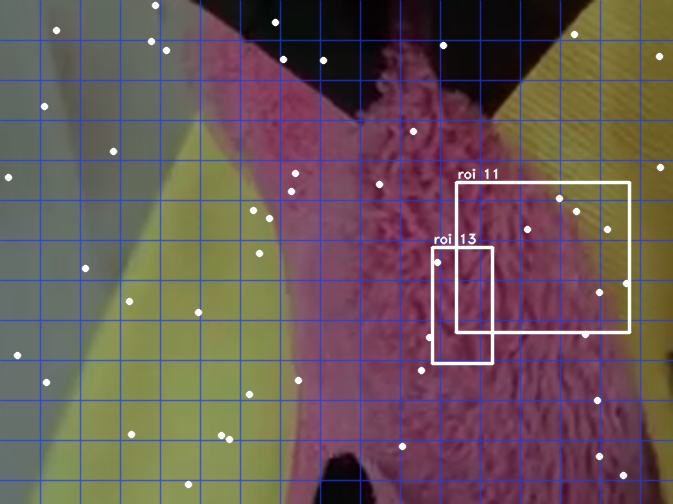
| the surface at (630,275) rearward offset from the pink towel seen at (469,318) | 0.07 m. |
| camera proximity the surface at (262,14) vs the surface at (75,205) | The surface at (262,14). |
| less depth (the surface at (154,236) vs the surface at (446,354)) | The surface at (446,354). |
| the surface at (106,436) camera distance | 0.22 m. |
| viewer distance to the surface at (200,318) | 0.21 m. |
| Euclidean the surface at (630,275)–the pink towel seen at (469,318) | 0.08 m. |
